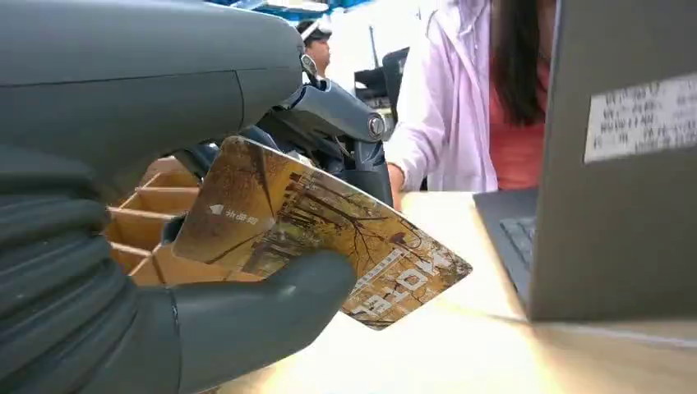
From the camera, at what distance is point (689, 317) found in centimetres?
22.5

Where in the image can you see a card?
[320, 237]
